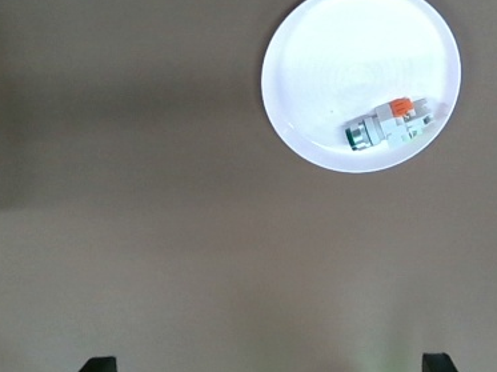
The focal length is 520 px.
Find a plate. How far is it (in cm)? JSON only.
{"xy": [364, 44], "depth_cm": 47.5}
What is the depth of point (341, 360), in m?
0.690
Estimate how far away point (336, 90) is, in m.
0.497
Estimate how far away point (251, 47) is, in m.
0.481
